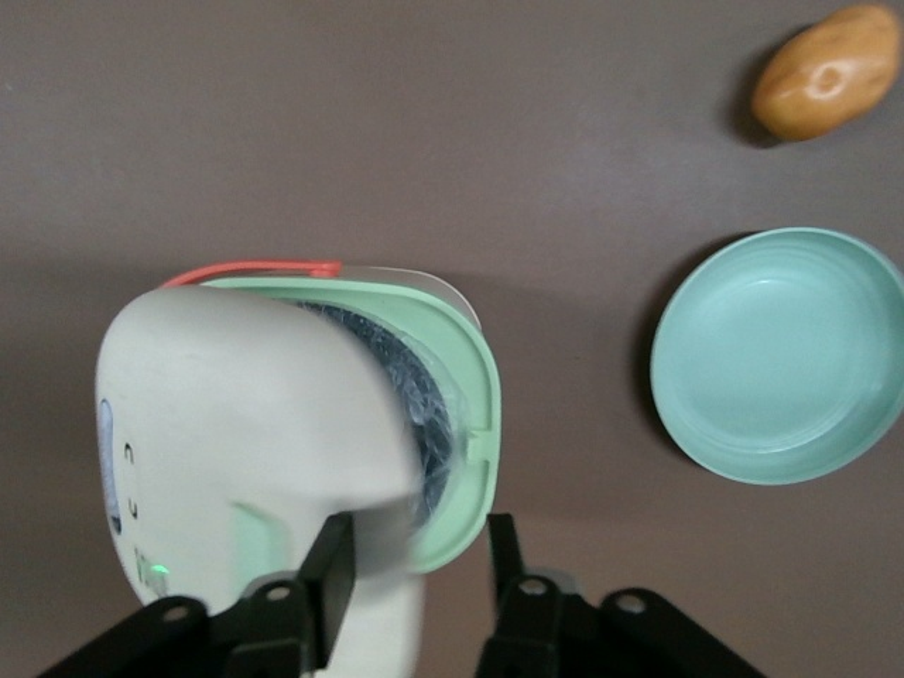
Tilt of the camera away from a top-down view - 12°
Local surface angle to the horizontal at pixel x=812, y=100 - 22°
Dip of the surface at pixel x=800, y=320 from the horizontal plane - 1°
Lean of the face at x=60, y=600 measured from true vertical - 90°
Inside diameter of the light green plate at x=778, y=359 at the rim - 8 inches
